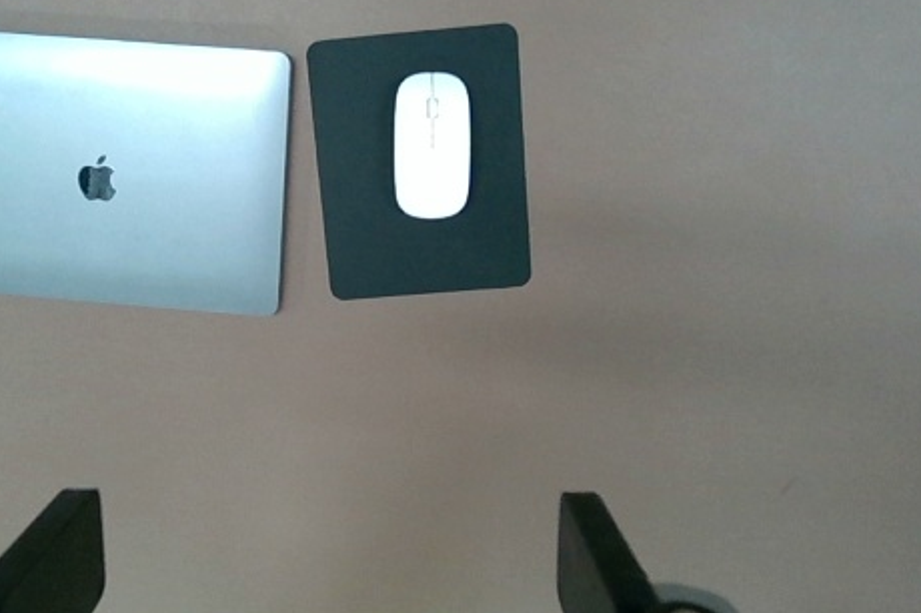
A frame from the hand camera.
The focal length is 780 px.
What would a ruler say the mouse is, lengthwise, in cm?
Answer: 11.2
Depth to the mouse, please. Answer in cm.
Answer: 59.1
I need the width of the mouse. Answer in cm.
Answer: 5.7
